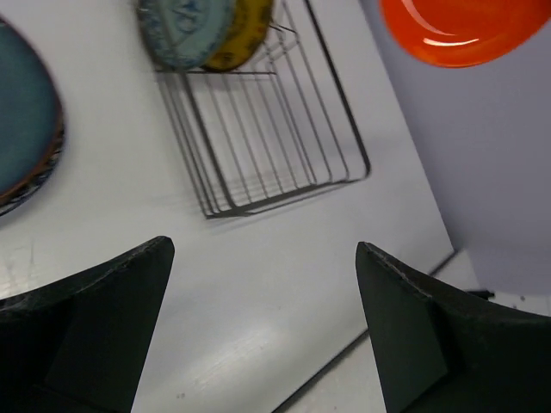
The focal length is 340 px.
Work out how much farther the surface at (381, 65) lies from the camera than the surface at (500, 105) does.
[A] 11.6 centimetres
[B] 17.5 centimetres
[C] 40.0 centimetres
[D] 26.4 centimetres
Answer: [A] 11.6 centimetres
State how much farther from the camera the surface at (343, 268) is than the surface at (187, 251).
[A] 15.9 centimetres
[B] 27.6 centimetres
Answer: [A] 15.9 centimetres
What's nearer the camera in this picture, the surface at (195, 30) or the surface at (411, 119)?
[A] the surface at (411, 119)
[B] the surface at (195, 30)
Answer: [B] the surface at (195, 30)
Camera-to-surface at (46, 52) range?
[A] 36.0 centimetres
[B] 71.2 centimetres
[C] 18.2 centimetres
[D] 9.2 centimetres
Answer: [A] 36.0 centimetres
